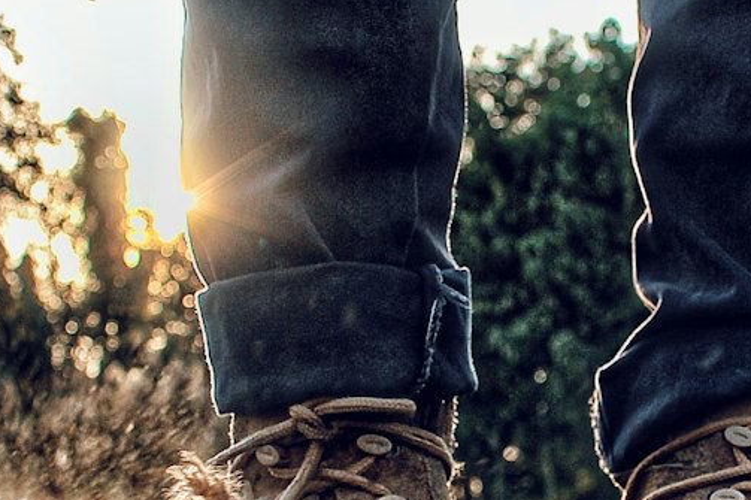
- Depth reading at the rolled jean cuff at (336, 336)?
- It's roughly 838 millimeters from the lens.
- How far from the camera would you say the point at (723, 173) is?
- The depth is 894 millimeters.
- depth of the point at (323, 208)
- Its depth is about 851 millimeters.
- Can you tell how far the point at (312, 47) is from the camera?
- Around 846 millimeters.
